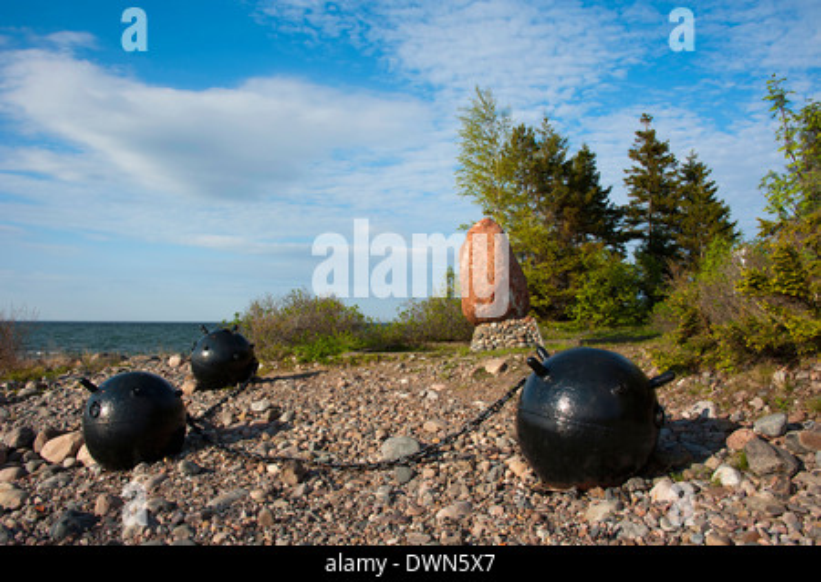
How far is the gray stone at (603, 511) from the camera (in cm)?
434.8
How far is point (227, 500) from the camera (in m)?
4.965
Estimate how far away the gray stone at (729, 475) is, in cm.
458.8
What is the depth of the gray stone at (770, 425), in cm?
537.5
